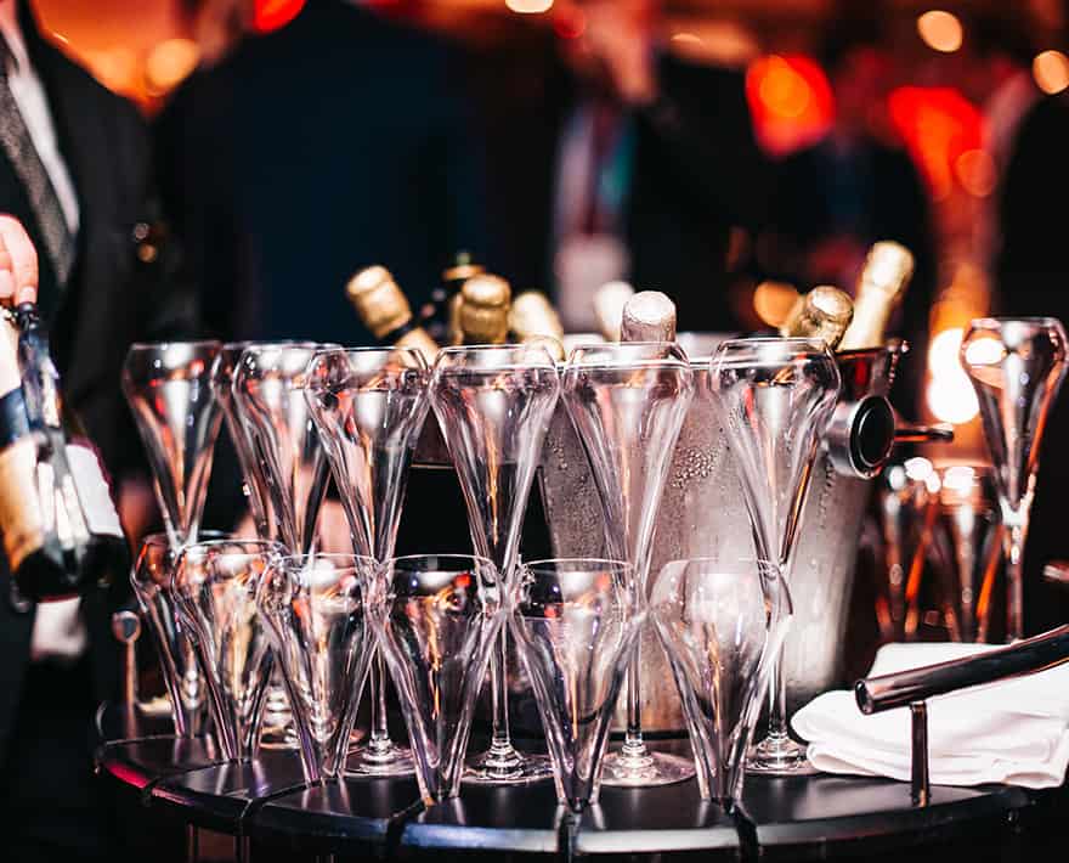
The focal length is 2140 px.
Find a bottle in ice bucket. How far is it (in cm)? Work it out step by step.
Pixel: (878, 294)
Edges: (857, 349), (898, 243)
Apparent size = sqrt((898 - 857)^2 + (349 - 243)^2) = 114 px
Physical size: about 7.0 cm
Depth = focal length * physical size / apparent size = 2140 * 7.0 / 114 = 131.4 cm
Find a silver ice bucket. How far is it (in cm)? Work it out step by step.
Pixel: (724, 519)
Edges: (553, 552), (914, 439)
Apparent size = sqrt((914 - 553)^2 + (552 - 439)^2) = 378 px
Physical size: about 21.2 cm
Depth = focal length * physical size / apparent size = 2140 * 21.2 / 378 = 120.0 cm
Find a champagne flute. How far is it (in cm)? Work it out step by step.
Pixel: (496, 488)
Edges: (492, 345), (507, 783)
Apparent size = sqrt((507 - 492)^2 + (783 - 345)^2) = 438 px
Physical size: about 22.9 cm
Depth = focal length * physical size / apparent size = 2140 * 22.9 / 438 = 111.9 cm
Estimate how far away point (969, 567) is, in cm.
141.7
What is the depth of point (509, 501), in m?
1.127
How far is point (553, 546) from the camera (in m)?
1.206
